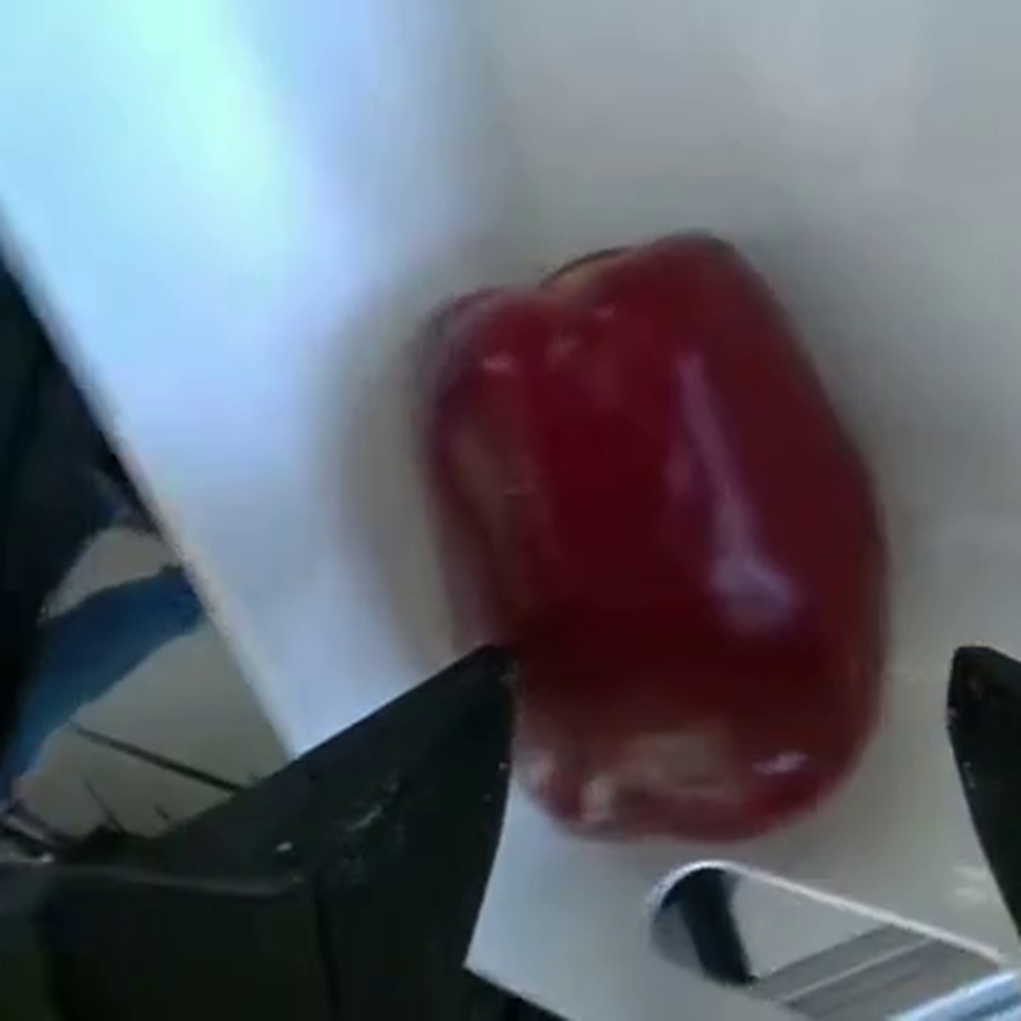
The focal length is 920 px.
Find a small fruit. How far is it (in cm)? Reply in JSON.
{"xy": [665, 540], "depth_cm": 10.8}
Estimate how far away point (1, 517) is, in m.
0.116
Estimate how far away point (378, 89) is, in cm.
12.1
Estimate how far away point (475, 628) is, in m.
0.123
